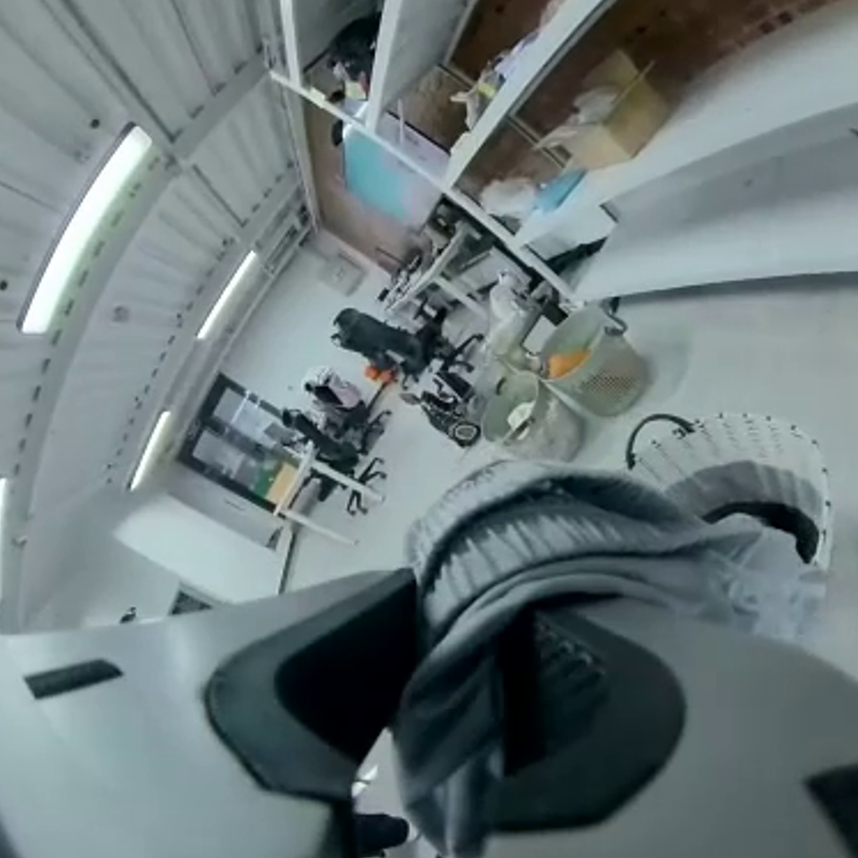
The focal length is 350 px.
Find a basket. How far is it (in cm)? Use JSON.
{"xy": [606, 382], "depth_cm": 116.5}
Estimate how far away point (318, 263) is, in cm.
523.5
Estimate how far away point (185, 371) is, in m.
4.084
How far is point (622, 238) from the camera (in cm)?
158.0
